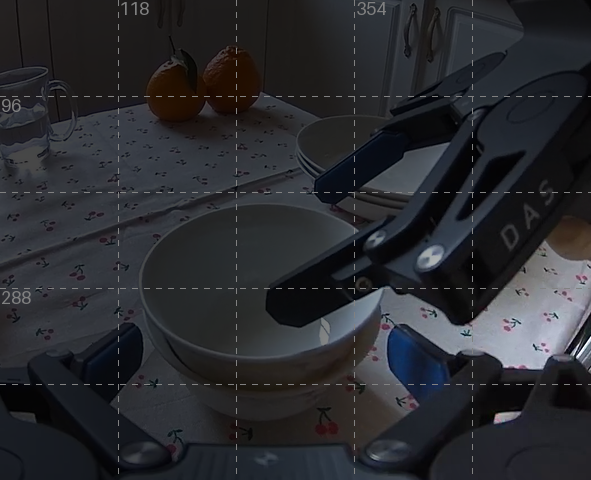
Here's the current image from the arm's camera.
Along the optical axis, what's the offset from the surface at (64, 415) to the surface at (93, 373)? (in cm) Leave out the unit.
3.2
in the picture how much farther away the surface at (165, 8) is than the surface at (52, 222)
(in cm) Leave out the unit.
77.7
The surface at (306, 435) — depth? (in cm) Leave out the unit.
19.5
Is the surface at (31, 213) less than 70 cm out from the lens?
Yes
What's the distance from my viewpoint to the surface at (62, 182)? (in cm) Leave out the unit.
37.1
